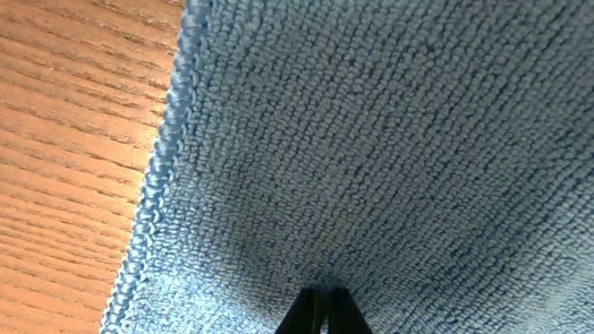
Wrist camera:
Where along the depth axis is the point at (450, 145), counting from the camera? 7.1 cm
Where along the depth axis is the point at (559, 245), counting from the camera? 7.9 cm
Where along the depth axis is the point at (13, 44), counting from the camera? 7.3 cm
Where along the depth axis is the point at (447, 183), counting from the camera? 7.5 cm
